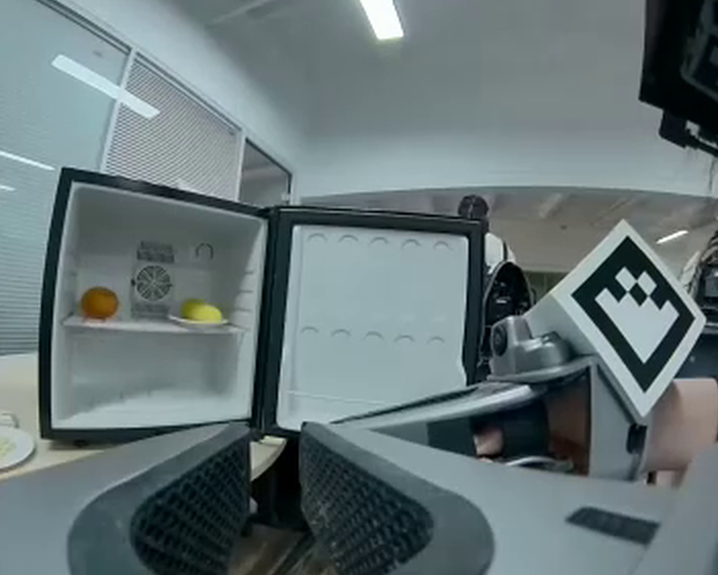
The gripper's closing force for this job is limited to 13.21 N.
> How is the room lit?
By bright, cool white ceiling lights.
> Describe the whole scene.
A small open fridge with a dark frame and white interior stands on a table in an indoor room, with fruit on its shelf. Gripper jaws with dark textured pads reach in from the bottom, and a black and white marker is on the right. Glass panels with blinds are on the left and ceiling lights are overhead.
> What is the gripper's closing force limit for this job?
The closing force limit is 13.21 N.
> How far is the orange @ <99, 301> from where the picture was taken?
44.2cm or so.
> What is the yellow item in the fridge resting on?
The yellow item is resting on a small plate on the shelf.
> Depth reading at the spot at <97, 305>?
I'd estimate 43.8cm.
